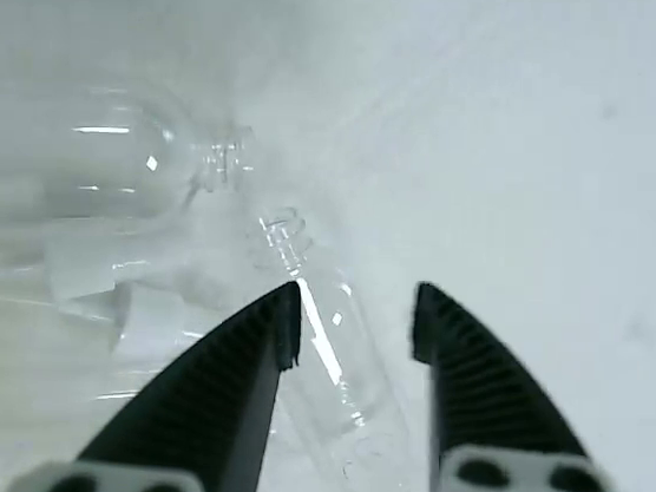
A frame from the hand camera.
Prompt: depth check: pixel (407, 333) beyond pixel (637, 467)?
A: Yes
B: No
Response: B

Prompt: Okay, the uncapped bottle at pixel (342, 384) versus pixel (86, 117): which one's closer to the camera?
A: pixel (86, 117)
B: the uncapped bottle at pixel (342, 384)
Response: A

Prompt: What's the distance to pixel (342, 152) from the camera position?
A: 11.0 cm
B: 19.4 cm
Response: B

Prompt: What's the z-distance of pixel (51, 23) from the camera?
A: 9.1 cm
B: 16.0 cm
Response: B

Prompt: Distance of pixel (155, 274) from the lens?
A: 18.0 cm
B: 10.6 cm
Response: A

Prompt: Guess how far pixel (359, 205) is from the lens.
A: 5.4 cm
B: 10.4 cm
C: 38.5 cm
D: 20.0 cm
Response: D

